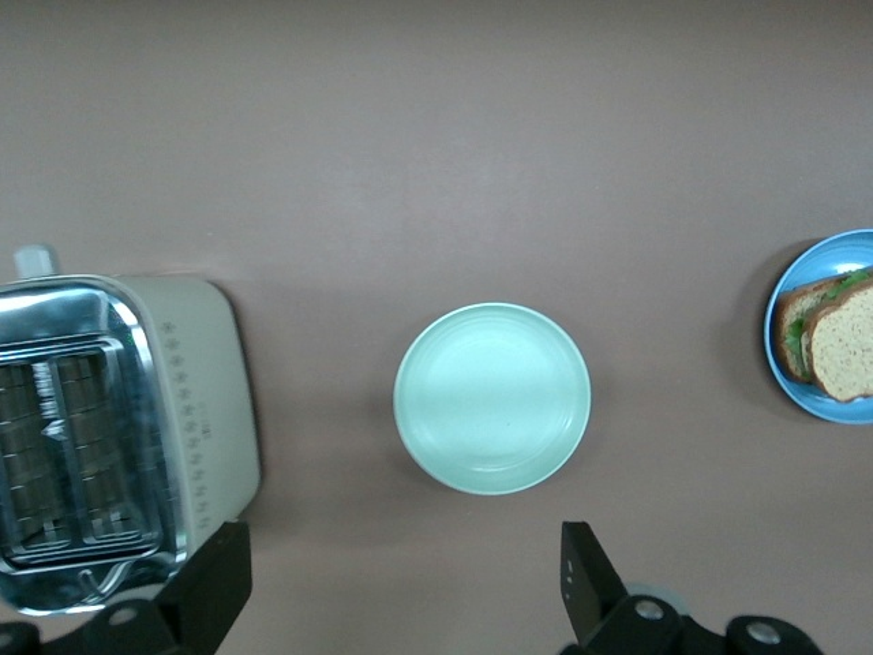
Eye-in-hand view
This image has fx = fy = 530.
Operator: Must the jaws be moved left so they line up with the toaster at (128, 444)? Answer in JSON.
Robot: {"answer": true}
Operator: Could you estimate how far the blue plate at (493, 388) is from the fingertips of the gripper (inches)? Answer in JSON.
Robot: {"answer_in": 15.5}
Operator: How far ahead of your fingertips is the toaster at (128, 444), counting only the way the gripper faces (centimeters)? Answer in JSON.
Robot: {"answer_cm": 21.4}
